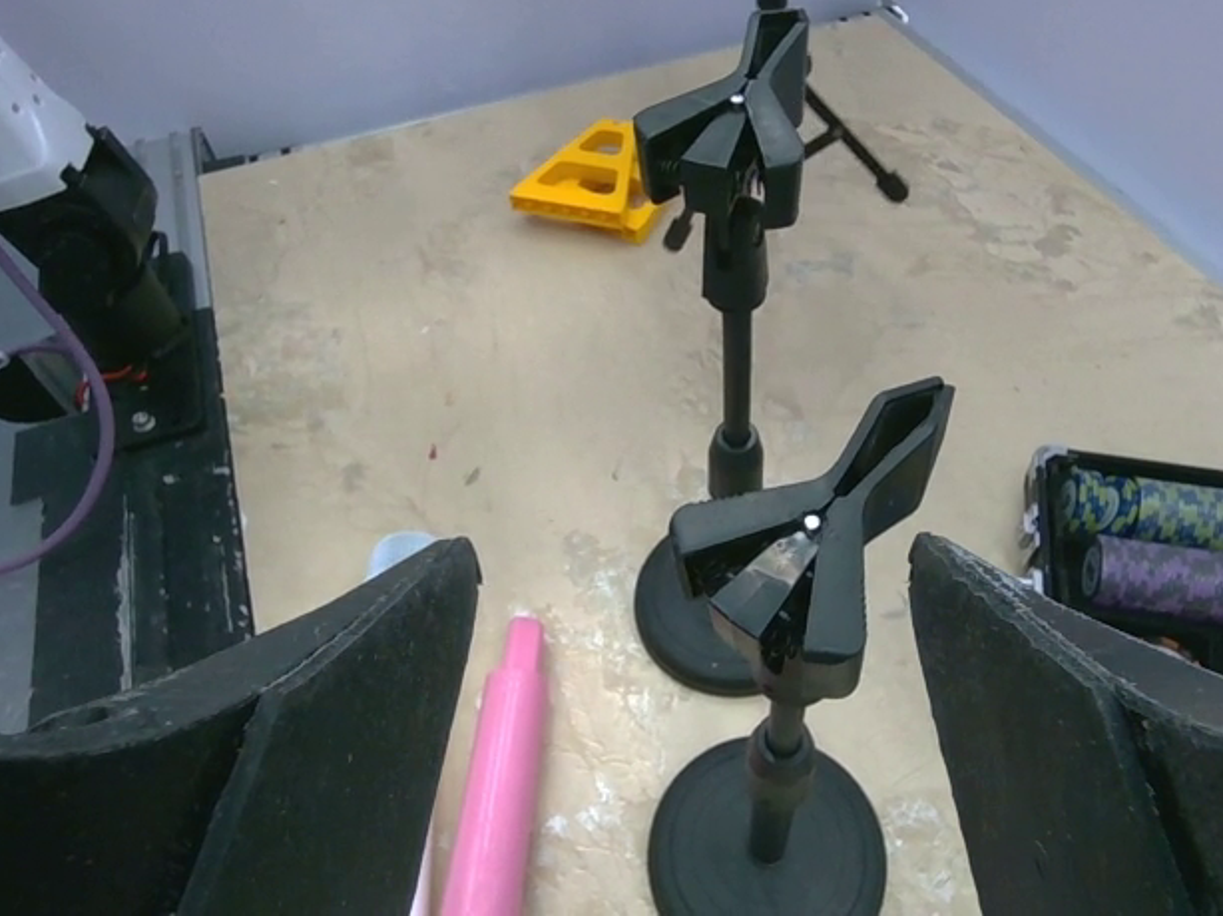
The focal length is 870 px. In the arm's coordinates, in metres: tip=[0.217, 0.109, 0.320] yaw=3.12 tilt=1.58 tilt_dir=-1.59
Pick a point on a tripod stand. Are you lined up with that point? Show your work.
Tripod stand: pixel (765, 847)
Where the gripper would land if lowered vertically: below the image
Gap right in the image ≈ 0.027 m
Gap up in the image ≈ 0.049 m
Image right, in the arm's axes = (cos(yaw), sin(yaw)) = (cos(3.12), sin(3.12)) = (-1.000, 0.022)
Image up, in the arm's axes = (-sin(yaw), cos(yaw)) = (-0.022, -1.000)
Move = gap right × image right + gap up × image up = 0.027 × (-1.000, 0.022) + 0.049 × (-0.022, -1.000) = (-0.028, -0.048) m
New position = tip + move = (0.217, 0.109) + (-0.028, -0.048) = (0.189, 0.061) m
Length of the move = √((-0.028)² + (-0.048)²) = 0.056 m
Lined up (within 0.02 m)? 0.056 ≥ 0.02, so no
